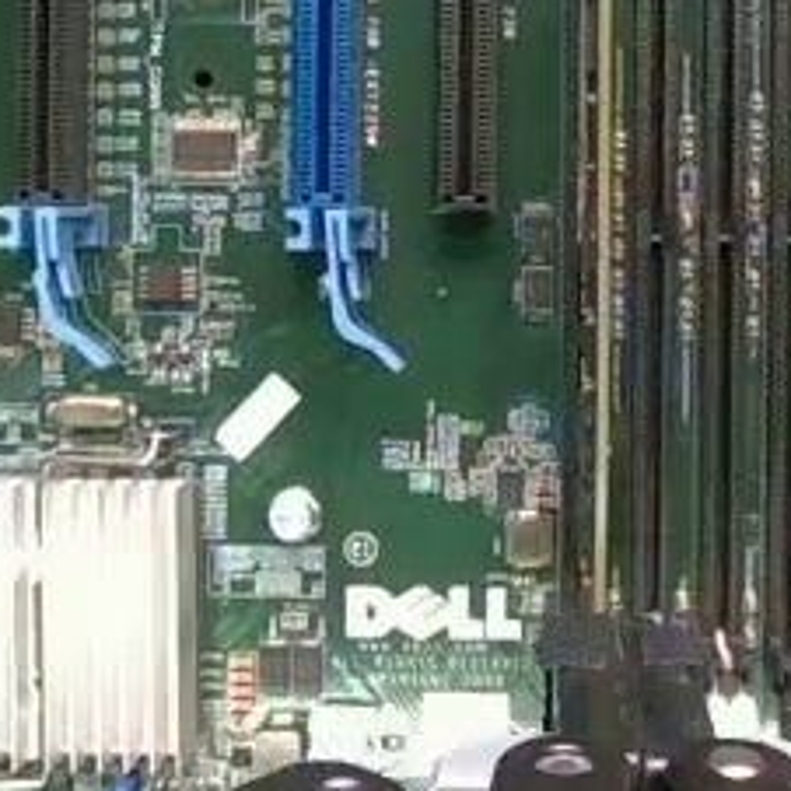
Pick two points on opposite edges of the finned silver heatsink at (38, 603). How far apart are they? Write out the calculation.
Actual span ≈ 4.2 cm
Opposite edges: (38, 477), (38, 764)
Span in pixels = 764 - 477 = 287 px
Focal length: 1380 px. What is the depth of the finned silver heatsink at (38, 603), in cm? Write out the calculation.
Distance = focal length × actual span / span in pixels = 1380 × 4.2 / 287 = 20.2 cm
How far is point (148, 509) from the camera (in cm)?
20.1
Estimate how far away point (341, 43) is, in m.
0.201
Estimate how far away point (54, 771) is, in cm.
20.6
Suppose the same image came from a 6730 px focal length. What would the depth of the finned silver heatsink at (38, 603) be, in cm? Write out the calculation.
Distance = focal length × actual span / span in pixels = 6730 × 4.2 / 287 = 98.5 cm
